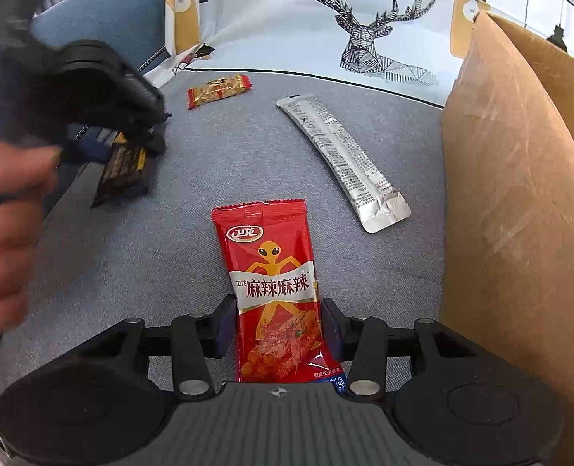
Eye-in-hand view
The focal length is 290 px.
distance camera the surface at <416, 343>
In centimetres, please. The surface at <416, 343> appears at a camera distance of 7.8 cm.
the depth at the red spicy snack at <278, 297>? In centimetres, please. The distance between the lens and the red spicy snack at <278, 297> is 14.3 cm.
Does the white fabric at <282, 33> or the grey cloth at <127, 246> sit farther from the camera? Comparing the grey cloth at <127, 246> and the white fabric at <282, 33>, the more distant object is the white fabric.
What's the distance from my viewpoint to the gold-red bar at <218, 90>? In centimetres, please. As far as I can tell, the gold-red bar at <218, 90> is 27.1 cm from the camera.
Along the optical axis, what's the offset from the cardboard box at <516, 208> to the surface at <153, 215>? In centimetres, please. The extra depth of the surface at <153, 215> over the cardboard box at <516, 208> is 11.1 cm.
